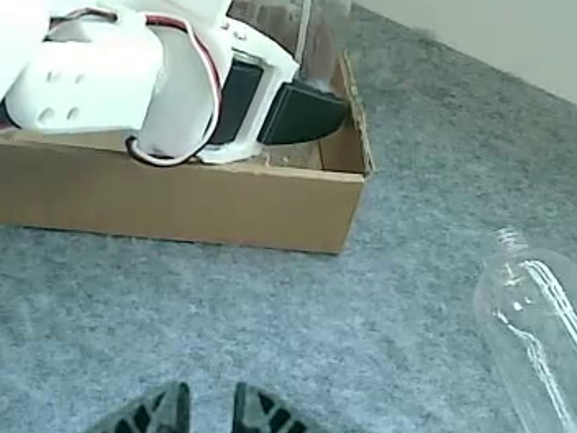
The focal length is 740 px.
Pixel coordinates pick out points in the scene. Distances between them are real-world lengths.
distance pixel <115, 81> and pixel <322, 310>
117mm.
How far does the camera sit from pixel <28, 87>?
199mm.
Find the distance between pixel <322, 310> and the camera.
282mm.
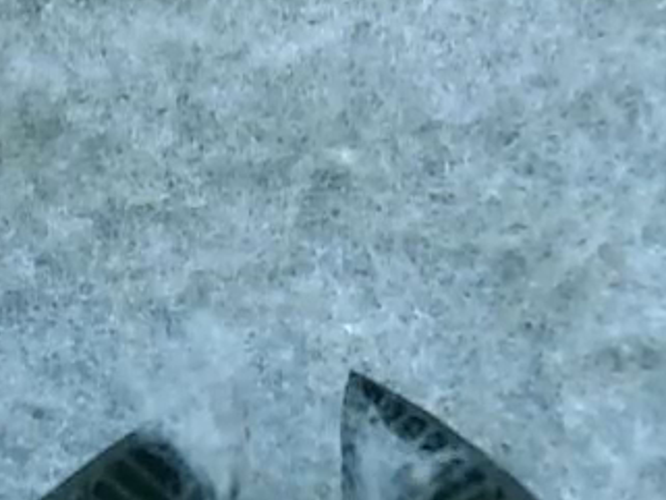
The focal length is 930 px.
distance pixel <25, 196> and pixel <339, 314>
50mm.
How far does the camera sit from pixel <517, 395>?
133mm.
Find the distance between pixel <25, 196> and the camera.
137mm.
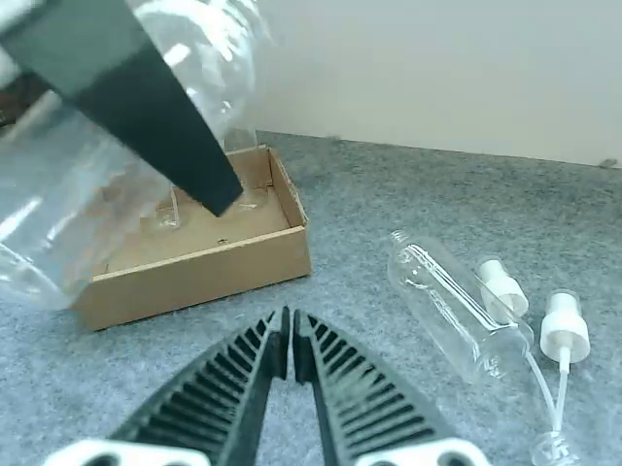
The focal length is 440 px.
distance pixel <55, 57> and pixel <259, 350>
75mm.
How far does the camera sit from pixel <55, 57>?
80mm.
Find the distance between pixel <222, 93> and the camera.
129mm.
